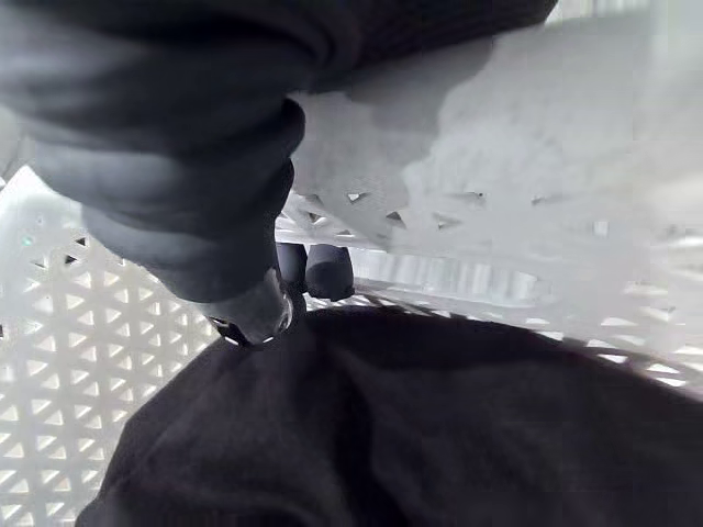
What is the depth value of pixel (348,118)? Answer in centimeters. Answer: The depth is 7.1cm.
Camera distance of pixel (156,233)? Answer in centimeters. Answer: About 6.0cm.
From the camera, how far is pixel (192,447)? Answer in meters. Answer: Roughly 0.111m.
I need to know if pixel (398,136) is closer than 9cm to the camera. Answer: yep
